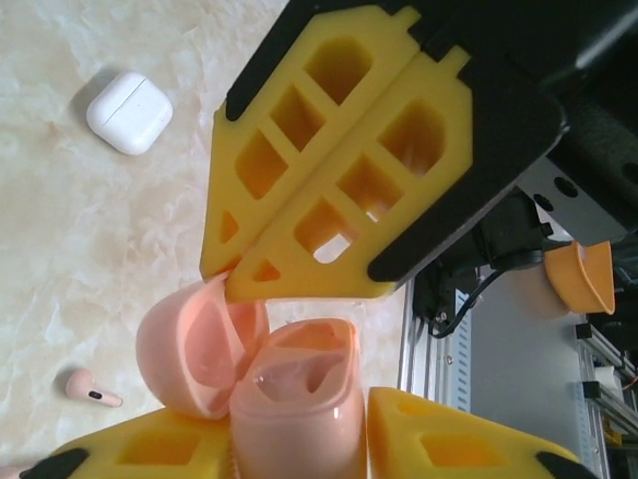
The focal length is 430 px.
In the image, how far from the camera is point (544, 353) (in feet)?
2.26

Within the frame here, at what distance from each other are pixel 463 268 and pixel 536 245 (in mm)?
98

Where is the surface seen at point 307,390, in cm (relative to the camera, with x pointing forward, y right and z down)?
(7.5, -0.2, 2.7)

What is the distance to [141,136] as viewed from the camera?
0.948ft

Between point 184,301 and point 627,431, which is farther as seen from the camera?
point 627,431

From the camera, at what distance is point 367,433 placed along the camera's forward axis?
0.08 metres

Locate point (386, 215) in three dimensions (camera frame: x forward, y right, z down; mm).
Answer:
(75, 12, -4)

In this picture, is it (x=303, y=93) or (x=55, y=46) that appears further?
(x=55, y=46)

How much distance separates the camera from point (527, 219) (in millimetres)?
425

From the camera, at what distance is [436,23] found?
7.0cm

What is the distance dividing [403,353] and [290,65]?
404 mm

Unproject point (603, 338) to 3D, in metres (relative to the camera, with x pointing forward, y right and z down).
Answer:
(0.839, 0.555, 0.193)

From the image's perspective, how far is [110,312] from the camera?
259 millimetres

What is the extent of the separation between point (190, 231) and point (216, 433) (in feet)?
0.86

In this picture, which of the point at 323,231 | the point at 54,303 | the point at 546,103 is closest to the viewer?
the point at 546,103

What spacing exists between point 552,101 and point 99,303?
26.2 centimetres

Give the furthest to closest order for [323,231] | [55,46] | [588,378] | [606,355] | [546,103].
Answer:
[606,355] > [588,378] > [55,46] > [323,231] > [546,103]

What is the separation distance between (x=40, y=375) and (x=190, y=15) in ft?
1.02

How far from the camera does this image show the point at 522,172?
66 millimetres

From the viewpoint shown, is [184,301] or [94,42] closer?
[184,301]

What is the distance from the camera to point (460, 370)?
0.51m

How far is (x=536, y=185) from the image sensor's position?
11.6 centimetres

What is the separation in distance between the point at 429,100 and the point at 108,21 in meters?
0.33
